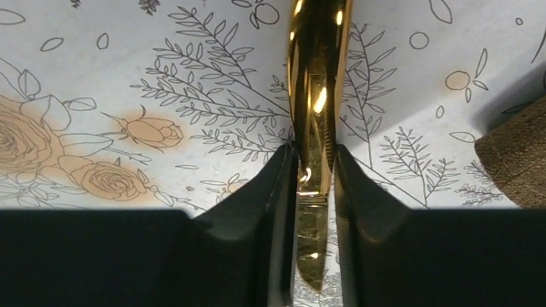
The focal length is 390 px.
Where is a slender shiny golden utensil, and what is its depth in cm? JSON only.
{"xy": [319, 31], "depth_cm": 10.8}
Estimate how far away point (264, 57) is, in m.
0.118
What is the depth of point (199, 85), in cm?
12.5
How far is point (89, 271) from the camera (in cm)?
3.1
